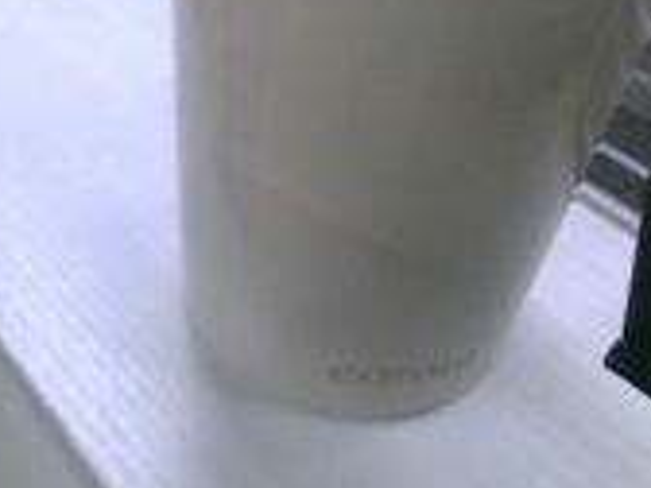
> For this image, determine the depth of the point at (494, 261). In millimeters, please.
154 mm.
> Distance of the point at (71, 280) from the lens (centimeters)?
19.8 cm.
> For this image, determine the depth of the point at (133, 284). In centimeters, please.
20.0 cm.
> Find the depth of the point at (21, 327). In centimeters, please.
18.7 cm.
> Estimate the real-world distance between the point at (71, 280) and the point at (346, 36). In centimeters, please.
10.9 cm.
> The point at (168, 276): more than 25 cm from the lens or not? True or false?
False.
